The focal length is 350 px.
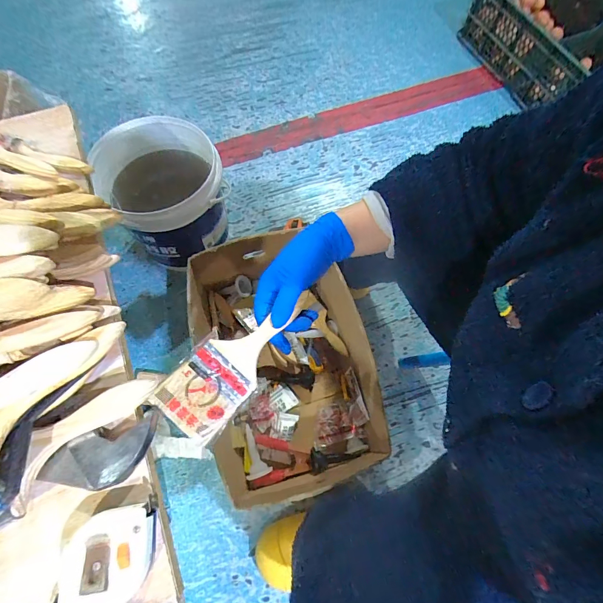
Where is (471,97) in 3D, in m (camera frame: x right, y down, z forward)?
(0.553, -0.666, 1.125)

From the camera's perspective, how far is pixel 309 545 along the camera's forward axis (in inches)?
15.25

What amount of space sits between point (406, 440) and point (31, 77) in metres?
1.624

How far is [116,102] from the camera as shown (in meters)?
1.181

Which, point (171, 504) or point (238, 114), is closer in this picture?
point (171, 504)

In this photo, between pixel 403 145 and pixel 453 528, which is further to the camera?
pixel 403 145

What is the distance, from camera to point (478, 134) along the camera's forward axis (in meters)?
0.347

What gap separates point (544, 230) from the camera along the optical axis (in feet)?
0.793

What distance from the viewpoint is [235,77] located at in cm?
119.5

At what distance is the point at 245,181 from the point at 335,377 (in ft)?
1.992

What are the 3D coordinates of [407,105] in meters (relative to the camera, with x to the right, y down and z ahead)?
(0.346, -0.642, 1.130)

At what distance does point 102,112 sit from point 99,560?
1.296 metres

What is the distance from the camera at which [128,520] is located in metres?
0.263

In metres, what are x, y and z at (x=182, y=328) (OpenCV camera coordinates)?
(-0.288, 0.065, 0.837)

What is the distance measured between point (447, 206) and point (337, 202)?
63.4 centimetres

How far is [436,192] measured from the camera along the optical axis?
360 mm

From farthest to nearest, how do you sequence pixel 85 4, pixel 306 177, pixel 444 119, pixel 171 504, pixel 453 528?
pixel 85 4, pixel 444 119, pixel 306 177, pixel 171 504, pixel 453 528

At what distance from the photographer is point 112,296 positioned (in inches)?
14.72

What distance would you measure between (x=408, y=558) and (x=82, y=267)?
0.425m

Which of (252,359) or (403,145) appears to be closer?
(252,359)

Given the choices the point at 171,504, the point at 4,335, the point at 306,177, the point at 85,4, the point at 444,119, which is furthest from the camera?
the point at 85,4

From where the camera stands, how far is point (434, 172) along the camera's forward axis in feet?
1.188

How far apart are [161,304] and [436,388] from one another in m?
0.693
